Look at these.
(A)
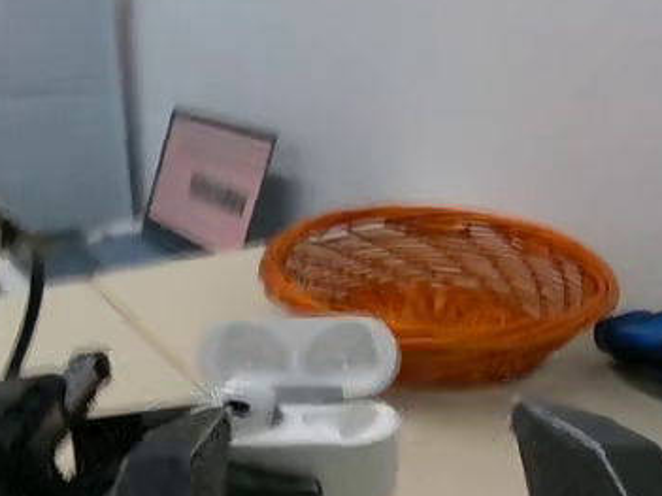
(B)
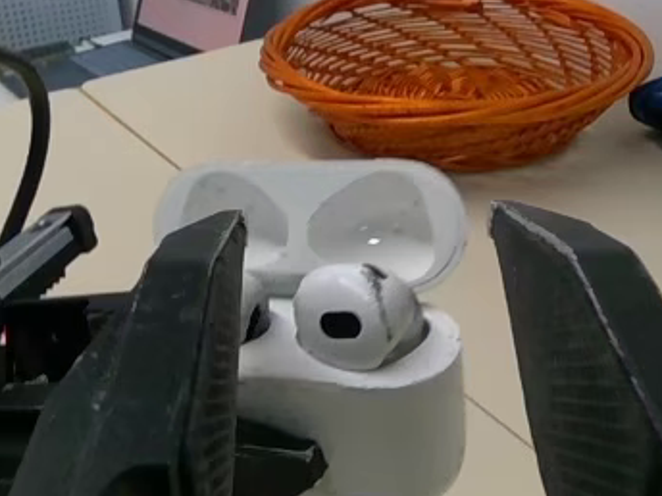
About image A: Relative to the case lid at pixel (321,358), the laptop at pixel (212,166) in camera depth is farther.
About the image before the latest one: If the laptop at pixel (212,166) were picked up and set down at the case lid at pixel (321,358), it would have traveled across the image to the right.
